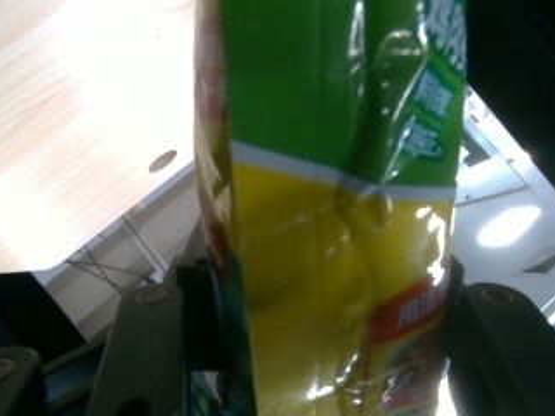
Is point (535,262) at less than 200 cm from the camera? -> No
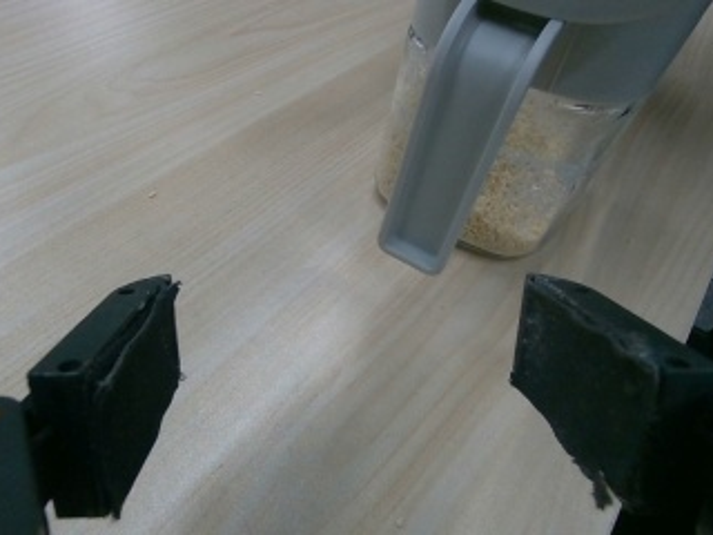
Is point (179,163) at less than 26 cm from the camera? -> Yes
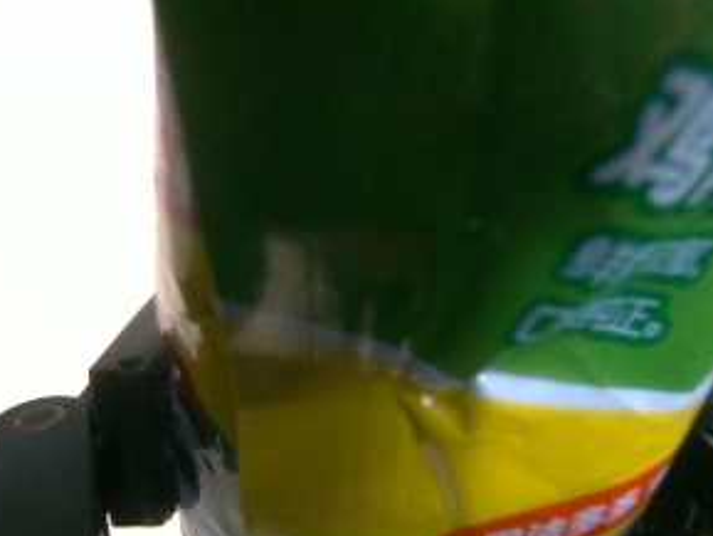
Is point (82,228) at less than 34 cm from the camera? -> Yes
